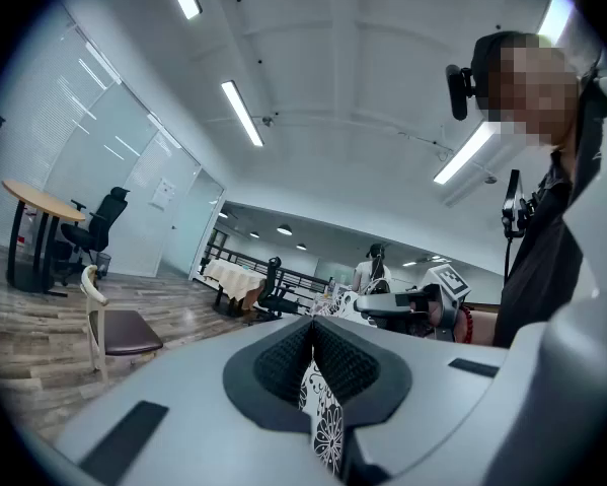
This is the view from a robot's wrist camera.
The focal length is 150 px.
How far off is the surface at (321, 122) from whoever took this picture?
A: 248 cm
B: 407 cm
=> A
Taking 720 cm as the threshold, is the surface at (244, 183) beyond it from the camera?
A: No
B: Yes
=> A
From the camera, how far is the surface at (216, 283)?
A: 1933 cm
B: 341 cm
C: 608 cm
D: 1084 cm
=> B
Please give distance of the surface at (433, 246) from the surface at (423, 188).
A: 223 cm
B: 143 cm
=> B
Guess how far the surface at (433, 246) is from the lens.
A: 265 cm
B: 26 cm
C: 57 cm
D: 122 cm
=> A
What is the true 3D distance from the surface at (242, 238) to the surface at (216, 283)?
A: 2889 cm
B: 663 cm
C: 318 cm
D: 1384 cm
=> C
